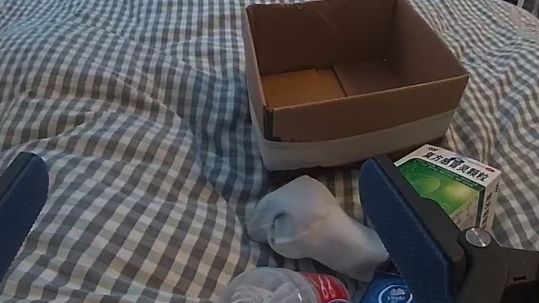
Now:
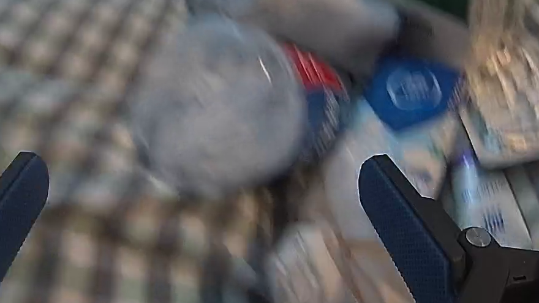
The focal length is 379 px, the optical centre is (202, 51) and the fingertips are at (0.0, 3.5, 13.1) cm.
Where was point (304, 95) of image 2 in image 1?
out of view
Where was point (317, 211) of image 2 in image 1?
out of view
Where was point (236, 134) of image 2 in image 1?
out of view
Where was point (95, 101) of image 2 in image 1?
out of view
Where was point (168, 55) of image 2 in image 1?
[235, 274]
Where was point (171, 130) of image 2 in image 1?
out of view
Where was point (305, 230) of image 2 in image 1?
out of view
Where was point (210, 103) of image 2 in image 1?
out of view
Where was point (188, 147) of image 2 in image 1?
out of view
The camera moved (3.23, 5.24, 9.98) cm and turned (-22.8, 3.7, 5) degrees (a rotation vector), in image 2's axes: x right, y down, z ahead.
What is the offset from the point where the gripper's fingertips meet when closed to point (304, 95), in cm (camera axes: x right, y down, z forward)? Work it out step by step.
Same point in image 1: out of view, so can't triangulate
Depth ≈ 13.7 cm
Right of the camera ≈ 3.8 cm
Down from the camera ≈ 1.7 cm
From the fingertips = (right, down, depth) - fingertips = (3.8, 1.7, 13.7) - (0.0, 3.5, 13.1) = (3.8, -1.8, 0.6) cm
Between the fingers? maybe
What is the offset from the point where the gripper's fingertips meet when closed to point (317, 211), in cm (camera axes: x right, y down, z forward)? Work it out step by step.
Same point in image 1: out of view, so can't triangulate
Depth ≈ 15.1 cm
Right of the camera ≈ 5.1 cm
Down from the camera ≈ 7.1 cm
From the fingertips = (right, down, depth) - fingertips = (5.1, 7.1, 15.1) - (0.0, 3.5, 13.1) = (5.1, 3.6, 2.0) cm
Between the fingers? no
